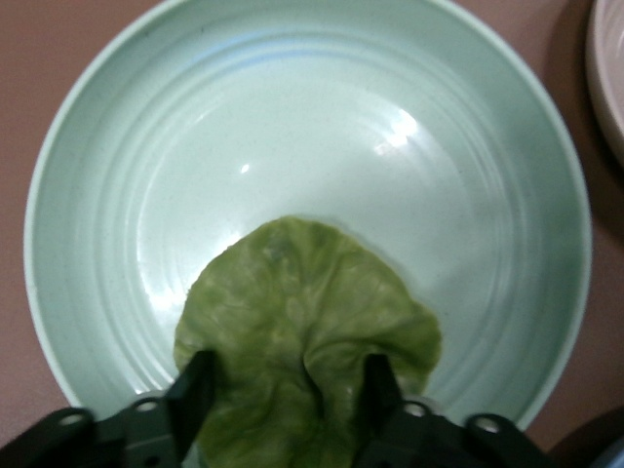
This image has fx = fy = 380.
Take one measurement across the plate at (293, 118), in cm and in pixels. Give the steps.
Physical span ≈ 21.8 cm
Opposite edges: (28, 200), (589, 217)
Span in the image = √((589 − 28)² + (217 − 200)²) = 561 px
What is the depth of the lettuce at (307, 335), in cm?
13.9
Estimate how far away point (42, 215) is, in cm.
13.5
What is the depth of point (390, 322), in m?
0.141
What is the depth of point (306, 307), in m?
0.144
